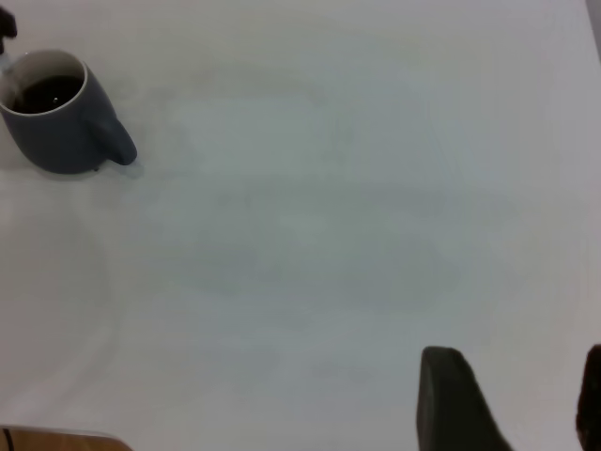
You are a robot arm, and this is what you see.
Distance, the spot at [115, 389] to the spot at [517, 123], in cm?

around 45.6 cm

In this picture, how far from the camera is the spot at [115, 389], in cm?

around 45.0 cm

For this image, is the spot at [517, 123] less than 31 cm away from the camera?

no

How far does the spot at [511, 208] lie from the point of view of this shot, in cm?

around 53.9 cm

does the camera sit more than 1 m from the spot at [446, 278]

no

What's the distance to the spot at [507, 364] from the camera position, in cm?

around 46.8 cm

